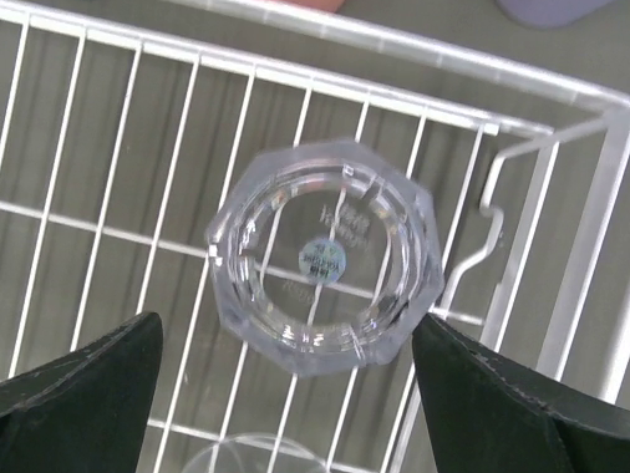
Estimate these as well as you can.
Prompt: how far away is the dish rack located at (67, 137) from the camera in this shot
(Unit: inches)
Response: 10.4 inches

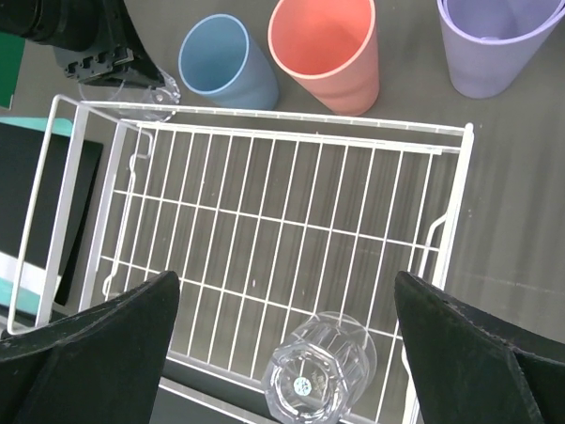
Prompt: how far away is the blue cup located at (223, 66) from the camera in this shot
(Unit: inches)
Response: 15.9 inches

